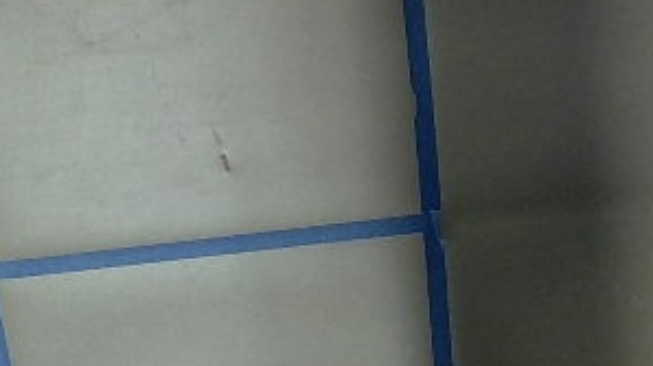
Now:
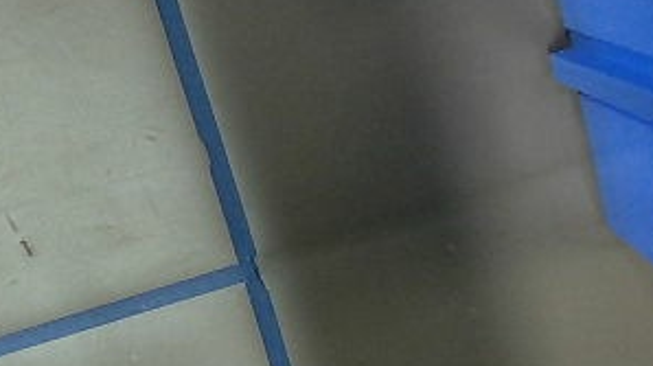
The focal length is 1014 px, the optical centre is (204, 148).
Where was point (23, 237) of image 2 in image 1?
[224, 152]
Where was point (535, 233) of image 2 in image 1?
out of view
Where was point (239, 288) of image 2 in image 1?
[417, 237]
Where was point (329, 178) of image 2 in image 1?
[526, 149]
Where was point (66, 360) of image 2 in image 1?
[239, 275]
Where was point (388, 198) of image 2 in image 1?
[579, 178]
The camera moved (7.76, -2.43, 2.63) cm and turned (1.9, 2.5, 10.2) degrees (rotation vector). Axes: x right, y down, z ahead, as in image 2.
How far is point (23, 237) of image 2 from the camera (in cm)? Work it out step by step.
Same point in image 1: (224, 152)
Lens distortion: small
With the camera's turn undone = (224, 152) rotated by (-1.9, -2.5, -10.2) degrees = (183, 186)
Shift in x = 183 - 23 = 160 px
Pixels from centre = 183 - 204 = -21 px
Depth = (focal length · move right - pixels from centre · move ahead) / shift = (1014 · 7.76 - (-21) · 2.63) / 160 = (7868.64 - (-55.23)) / 160 = 7923.87 / 160 = 49.5 cm
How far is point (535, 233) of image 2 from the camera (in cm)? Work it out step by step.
Same point in image 1: out of view, so can't triangulate
Depth ≈ 49.7 cm
